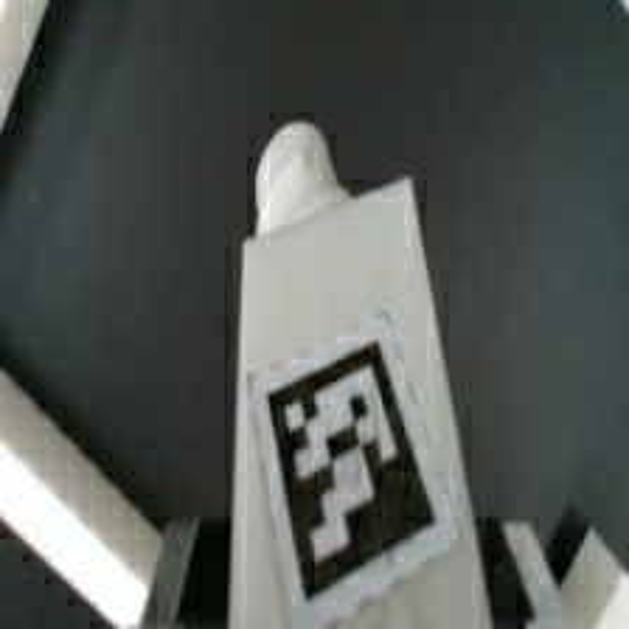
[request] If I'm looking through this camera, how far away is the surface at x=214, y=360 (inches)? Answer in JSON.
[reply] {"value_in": 9.7}
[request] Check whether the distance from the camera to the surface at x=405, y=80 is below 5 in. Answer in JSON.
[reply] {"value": false}
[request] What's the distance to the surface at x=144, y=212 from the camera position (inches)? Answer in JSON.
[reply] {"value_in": 9.2}
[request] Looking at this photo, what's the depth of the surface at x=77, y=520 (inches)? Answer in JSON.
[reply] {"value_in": 8.7}
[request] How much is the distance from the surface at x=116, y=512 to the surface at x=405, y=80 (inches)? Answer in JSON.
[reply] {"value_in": 7.9}
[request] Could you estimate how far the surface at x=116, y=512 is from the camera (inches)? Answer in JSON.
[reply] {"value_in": 9.3}
